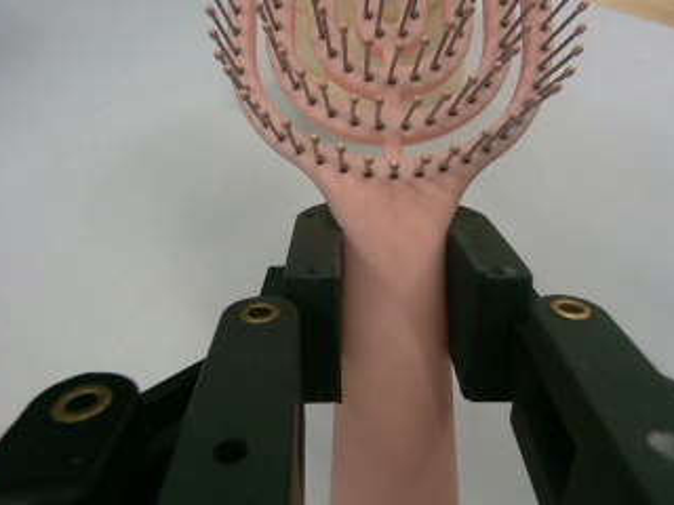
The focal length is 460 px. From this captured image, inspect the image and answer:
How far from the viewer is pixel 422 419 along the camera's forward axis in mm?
93

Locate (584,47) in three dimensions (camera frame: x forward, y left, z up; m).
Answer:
(0.285, -0.158, 0.131)

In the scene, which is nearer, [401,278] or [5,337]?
[401,278]

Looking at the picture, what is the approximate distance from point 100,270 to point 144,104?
0.13m

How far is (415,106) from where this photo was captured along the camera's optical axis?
0.09 m

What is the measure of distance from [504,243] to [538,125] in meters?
0.19

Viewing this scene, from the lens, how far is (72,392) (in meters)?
0.06

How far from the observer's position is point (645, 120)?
23.9 centimetres

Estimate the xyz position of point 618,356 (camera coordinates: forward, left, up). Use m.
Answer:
(0.062, -0.039, -0.015)

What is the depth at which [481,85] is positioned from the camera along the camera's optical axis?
0.286 feet

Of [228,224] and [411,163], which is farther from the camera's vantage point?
[228,224]

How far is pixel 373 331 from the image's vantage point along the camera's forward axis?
0.09 metres

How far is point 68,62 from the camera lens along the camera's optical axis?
0.34m

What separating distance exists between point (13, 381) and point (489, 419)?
0.19 m

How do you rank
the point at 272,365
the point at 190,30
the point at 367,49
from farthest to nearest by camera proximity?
the point at 190,30, the point at 367,49, the point at 272,365

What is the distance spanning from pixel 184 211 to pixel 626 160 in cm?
22.5

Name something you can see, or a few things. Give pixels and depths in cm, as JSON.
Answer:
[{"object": "brush handle", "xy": [394, 306], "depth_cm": 9.3}]

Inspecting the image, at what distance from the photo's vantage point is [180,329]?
19.5cm
